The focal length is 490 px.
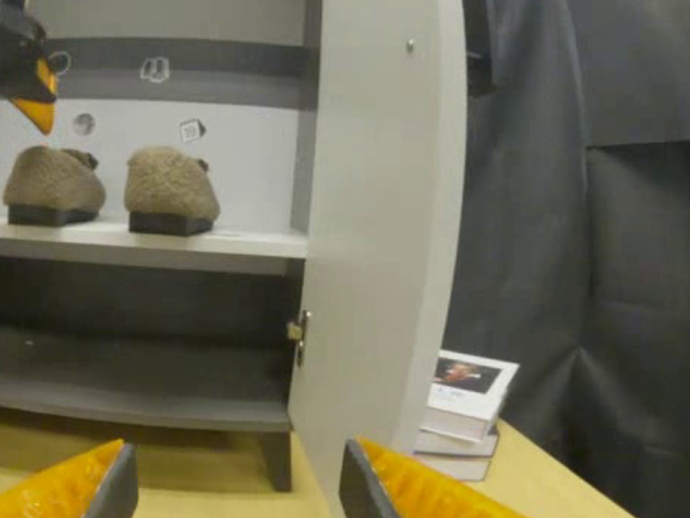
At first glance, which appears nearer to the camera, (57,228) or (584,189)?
(57,228)

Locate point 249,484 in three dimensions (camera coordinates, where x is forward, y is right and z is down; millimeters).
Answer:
(479, -95, 289)

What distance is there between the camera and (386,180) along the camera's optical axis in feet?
0.89

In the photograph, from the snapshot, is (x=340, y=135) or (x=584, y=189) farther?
(x=584, y=189)

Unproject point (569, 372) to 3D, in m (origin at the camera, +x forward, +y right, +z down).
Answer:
(1.156, 0.618, 0.330)

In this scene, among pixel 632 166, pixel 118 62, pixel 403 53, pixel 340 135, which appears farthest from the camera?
pixel 632 166

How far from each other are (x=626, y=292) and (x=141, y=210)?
1082mm

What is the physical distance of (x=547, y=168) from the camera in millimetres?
1090

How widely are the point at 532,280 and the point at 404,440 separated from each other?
99.4 centimetres

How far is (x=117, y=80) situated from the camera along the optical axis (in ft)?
2.04

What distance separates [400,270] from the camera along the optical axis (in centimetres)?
24.6

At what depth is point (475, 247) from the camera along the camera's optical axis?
43.40 inches

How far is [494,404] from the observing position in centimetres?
61.0

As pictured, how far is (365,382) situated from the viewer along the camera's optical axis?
27.4 cm

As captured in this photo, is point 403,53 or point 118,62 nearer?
point 403,53

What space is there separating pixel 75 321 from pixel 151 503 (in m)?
0.37

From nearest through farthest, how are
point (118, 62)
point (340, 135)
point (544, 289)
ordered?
1. point (340, 135)
2. point (118, 62)
3. point (544, 289)

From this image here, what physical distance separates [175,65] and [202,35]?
0.07m

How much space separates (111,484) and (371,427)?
0.17 metres

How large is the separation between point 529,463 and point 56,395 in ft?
2.05

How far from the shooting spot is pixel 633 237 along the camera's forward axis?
38.94 inches

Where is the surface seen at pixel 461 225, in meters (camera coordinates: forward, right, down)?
(1.091, 0.275, -0.087)

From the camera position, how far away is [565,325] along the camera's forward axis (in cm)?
113.7
